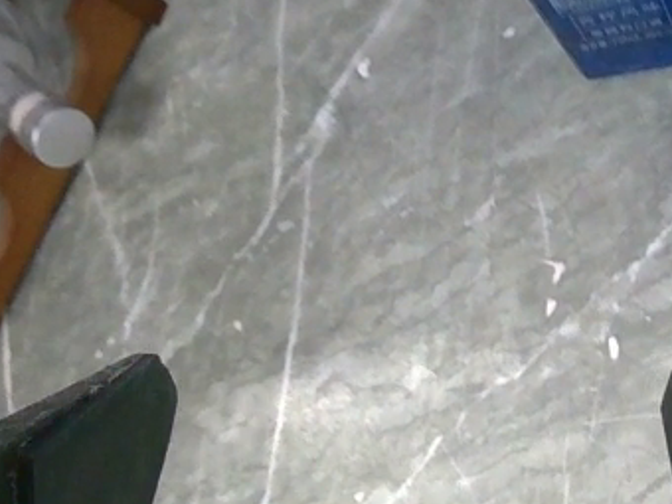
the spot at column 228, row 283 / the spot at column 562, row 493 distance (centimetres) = 19.9
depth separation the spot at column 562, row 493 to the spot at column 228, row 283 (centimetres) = 11.6
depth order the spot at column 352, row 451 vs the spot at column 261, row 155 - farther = spot at column 261, row 155
